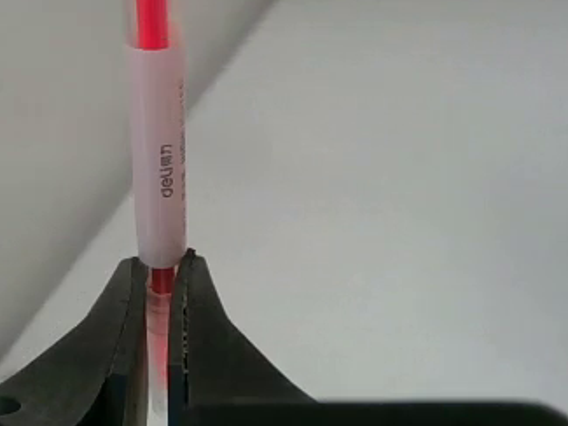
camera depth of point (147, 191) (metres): 0.126
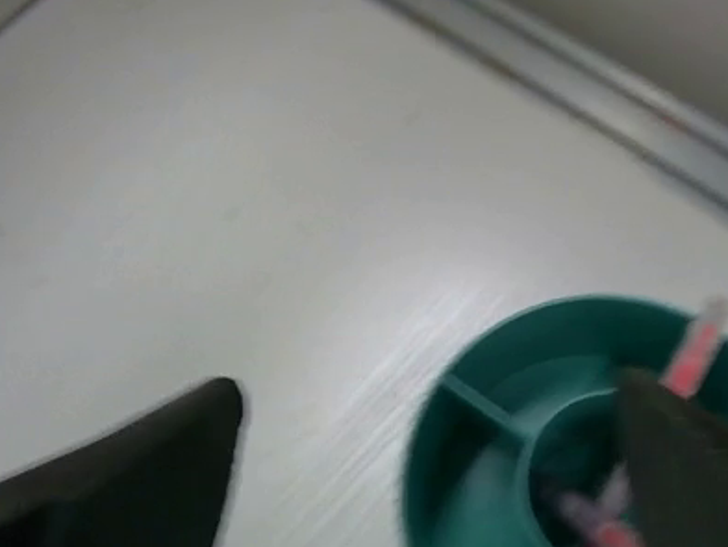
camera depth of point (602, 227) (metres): 0.380
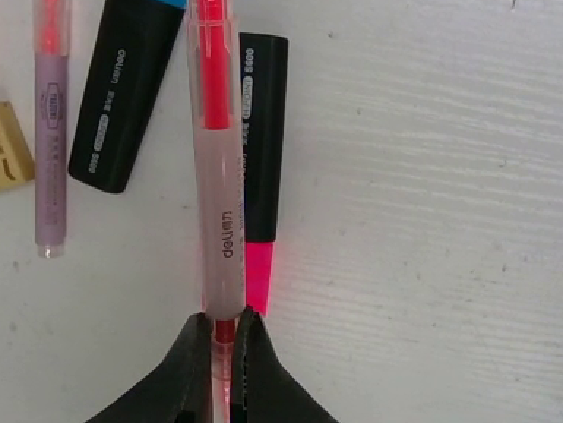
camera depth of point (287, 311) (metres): 0.235
